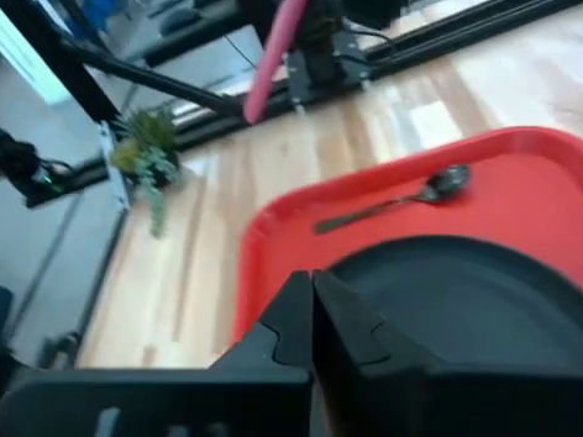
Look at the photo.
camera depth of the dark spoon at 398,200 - 444 millimetres
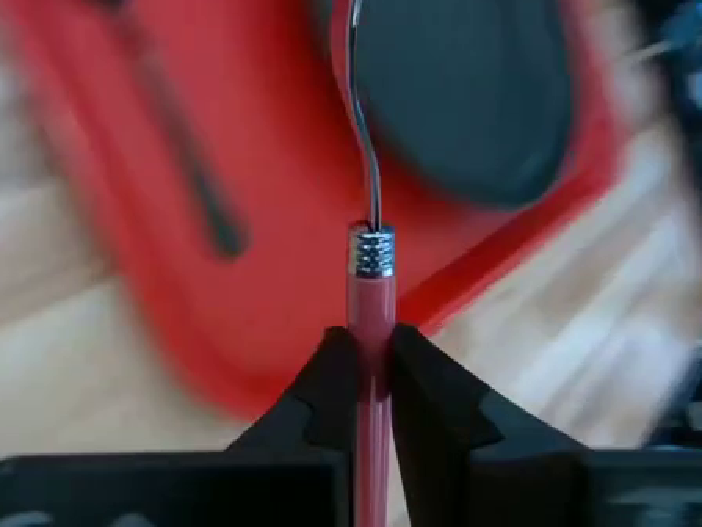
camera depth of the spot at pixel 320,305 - 261 millimetres
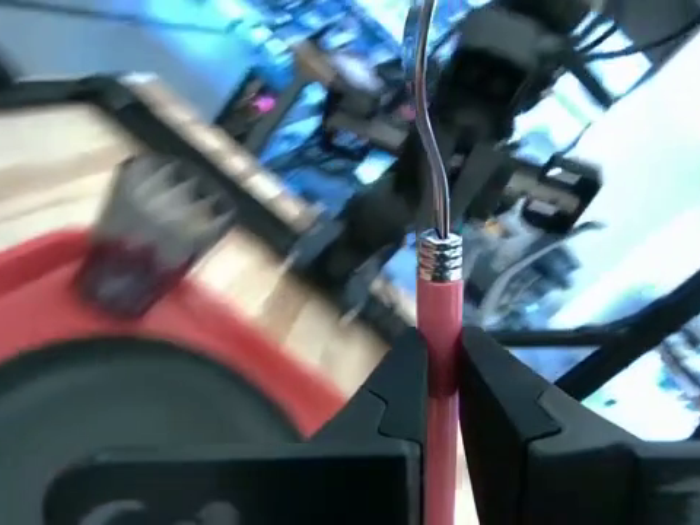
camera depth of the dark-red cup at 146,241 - 369 millimetres
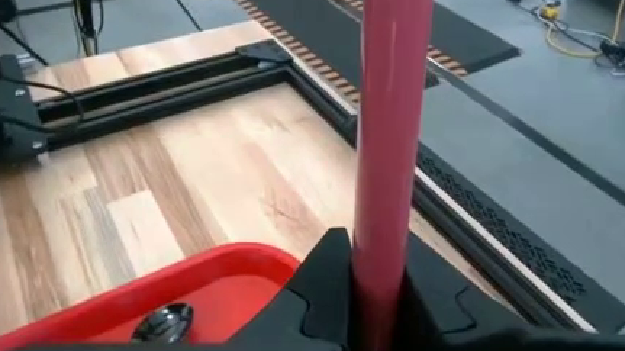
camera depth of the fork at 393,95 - 69 millimetres
